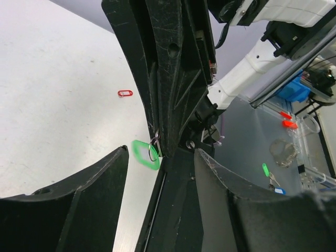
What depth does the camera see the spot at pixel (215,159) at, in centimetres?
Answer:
About 65.9 cm
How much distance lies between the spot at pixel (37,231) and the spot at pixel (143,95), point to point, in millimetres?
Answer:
About 120 mm
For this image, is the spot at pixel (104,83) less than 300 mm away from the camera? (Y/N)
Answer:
N
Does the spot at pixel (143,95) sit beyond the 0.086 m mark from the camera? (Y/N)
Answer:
Y
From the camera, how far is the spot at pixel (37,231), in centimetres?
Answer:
About 5.5 cm
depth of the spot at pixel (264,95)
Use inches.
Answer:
About 32.7 in
